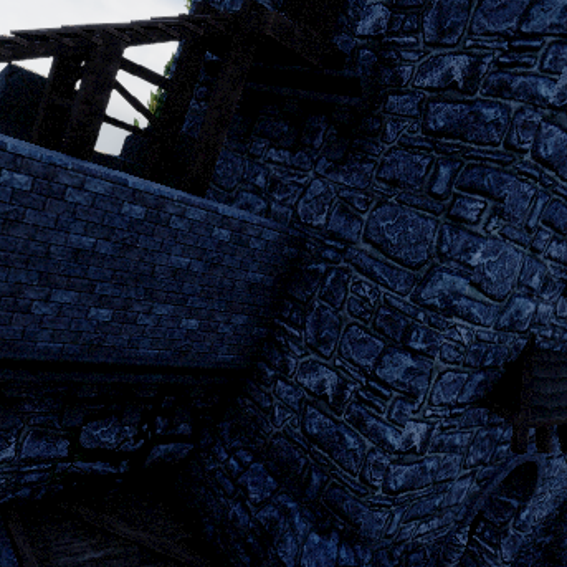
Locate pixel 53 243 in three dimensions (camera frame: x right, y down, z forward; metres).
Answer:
(-2.84, -0.49, 6.38)

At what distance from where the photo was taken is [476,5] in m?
7.48

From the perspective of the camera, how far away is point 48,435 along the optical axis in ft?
25.9

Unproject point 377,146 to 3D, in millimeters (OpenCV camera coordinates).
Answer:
(1461, -2147, 8333)

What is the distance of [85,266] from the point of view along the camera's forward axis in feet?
22.2

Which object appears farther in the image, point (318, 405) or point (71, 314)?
point (318, 405)

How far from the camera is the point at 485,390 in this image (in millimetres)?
8467

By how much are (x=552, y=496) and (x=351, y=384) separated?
8746 millimetres

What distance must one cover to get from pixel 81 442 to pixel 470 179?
702 cm

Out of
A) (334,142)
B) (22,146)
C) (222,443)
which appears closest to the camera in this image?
(22,146)

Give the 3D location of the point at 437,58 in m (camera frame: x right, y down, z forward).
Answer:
(2.23, -3.28, 7.81)

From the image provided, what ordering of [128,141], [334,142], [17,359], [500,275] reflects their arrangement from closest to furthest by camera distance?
[17,359], [500,275], [334,142], [128,141]

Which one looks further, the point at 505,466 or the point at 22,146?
the point at 505,466

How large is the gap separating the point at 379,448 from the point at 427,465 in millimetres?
1027

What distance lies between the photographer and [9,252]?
6077 millimetres

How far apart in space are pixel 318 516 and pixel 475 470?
3208 mm

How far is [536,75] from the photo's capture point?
6782 mm

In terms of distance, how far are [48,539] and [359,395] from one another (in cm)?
500

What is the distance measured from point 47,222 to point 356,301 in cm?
453

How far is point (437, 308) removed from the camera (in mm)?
7276

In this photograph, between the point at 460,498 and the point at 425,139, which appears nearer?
the point at 425,139

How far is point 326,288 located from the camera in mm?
8640

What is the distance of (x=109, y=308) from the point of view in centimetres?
721
